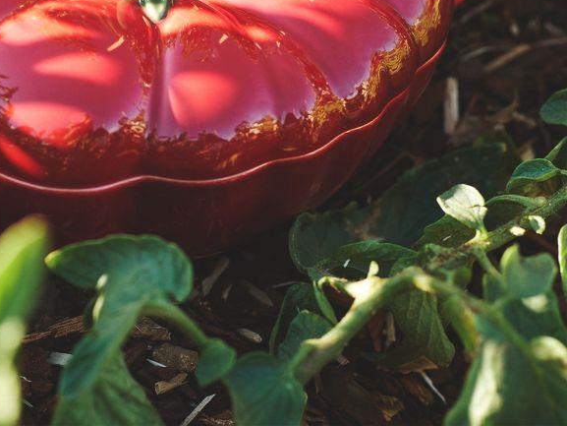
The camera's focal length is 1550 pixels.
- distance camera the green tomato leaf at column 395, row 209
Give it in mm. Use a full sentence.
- The distance between the lens and the green tomato leaf at column 395, row 209 is 523 millimetres.
